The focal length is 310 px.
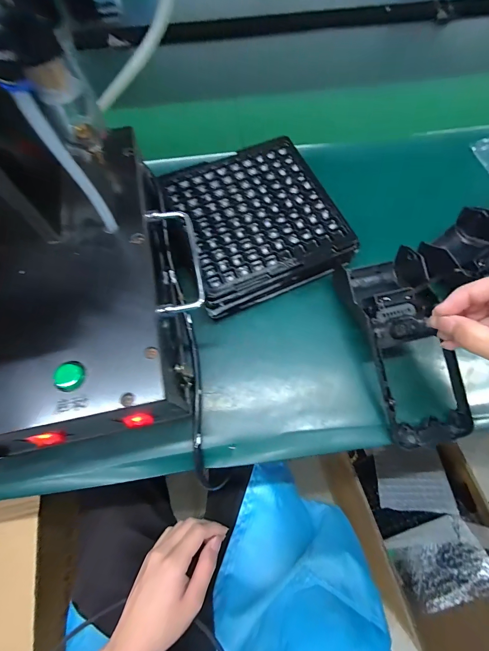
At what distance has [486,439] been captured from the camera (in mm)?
951

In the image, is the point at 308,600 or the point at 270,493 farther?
the point at 270,493

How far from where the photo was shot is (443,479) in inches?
28.26

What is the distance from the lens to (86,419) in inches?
9.60

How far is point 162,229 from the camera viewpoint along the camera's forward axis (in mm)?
312

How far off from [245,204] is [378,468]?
2.381 ft

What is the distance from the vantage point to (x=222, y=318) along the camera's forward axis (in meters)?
0.316

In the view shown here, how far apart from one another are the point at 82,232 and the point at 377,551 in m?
0.706

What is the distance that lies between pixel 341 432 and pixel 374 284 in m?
0.157

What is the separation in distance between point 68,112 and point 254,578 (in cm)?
49.1

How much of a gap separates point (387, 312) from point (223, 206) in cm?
19.4

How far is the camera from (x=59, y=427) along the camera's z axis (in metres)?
0.230

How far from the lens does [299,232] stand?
1.022 ft

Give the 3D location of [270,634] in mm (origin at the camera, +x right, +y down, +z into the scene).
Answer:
(28, 332, 334)

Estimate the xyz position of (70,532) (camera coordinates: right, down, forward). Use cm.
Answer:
(-34.1, 40.6, 61.0)

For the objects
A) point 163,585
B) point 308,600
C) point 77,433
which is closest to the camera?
point 77,433

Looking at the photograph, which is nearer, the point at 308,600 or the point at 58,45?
the point at 58,45

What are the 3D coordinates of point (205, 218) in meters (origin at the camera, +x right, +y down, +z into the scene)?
(-0.040, -0.110, 0.320)

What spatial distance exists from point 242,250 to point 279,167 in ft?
0.377

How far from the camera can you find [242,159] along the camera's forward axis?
0.347m

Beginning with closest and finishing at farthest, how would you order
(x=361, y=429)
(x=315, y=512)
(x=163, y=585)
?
(x=361, y=429), (x=163, y=585), (x=315, y=512)

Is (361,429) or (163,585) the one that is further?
(163,585)

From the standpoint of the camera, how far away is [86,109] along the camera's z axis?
0.655ft
